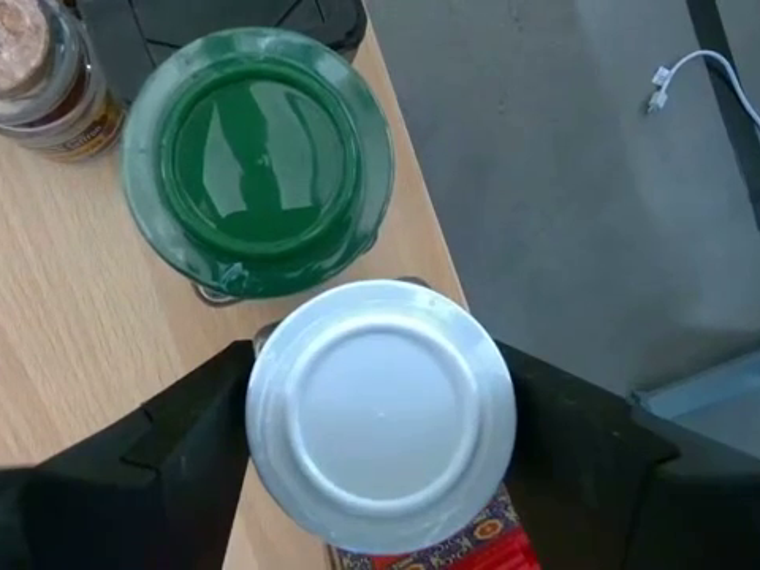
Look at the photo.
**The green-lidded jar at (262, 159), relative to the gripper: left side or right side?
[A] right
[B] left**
B

